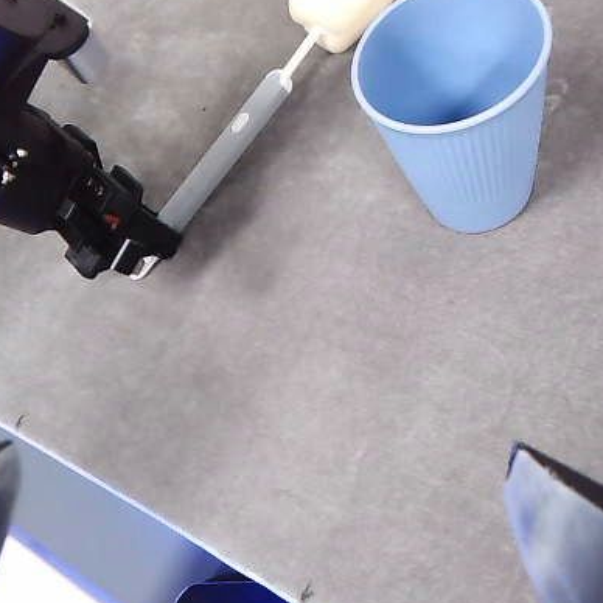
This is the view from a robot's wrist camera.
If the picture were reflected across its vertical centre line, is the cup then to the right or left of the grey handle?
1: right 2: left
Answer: 2
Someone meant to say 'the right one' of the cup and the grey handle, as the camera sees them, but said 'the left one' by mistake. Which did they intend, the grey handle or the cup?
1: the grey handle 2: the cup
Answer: 2
